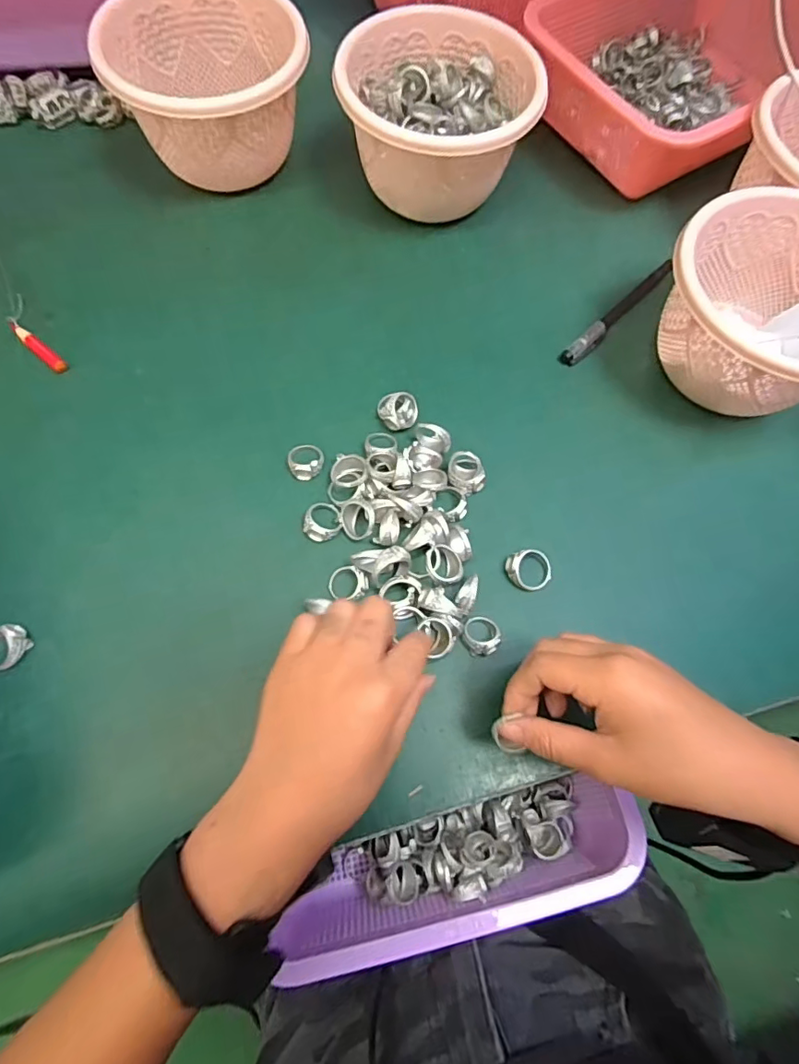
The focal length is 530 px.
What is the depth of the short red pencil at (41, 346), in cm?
38.1
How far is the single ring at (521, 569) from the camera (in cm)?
33.8
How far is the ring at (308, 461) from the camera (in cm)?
35.9
